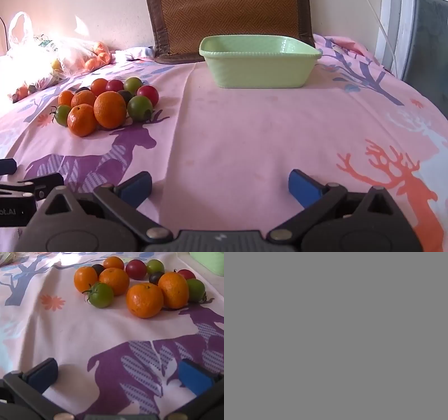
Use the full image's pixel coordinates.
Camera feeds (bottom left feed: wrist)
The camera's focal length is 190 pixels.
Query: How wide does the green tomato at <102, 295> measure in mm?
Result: 28 mm
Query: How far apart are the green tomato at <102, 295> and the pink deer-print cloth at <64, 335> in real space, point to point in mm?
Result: 57 mm
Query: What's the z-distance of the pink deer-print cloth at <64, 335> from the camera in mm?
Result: 176 mm
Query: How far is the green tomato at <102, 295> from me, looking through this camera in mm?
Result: 199 mm
